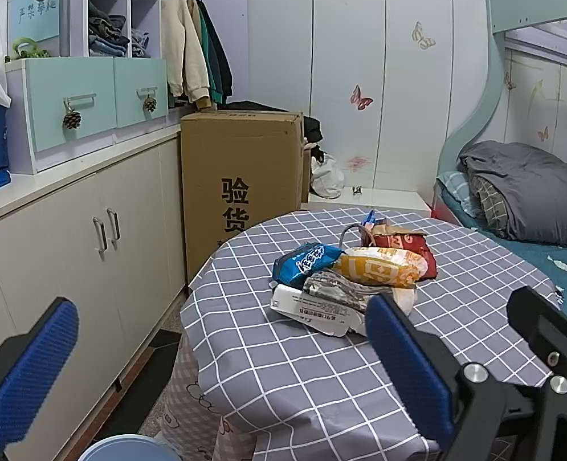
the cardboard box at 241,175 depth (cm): 127
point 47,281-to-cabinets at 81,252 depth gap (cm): 12
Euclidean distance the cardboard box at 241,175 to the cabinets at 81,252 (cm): 67
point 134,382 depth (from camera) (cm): 108
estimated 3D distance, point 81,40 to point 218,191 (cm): 74
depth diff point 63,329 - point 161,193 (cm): -110
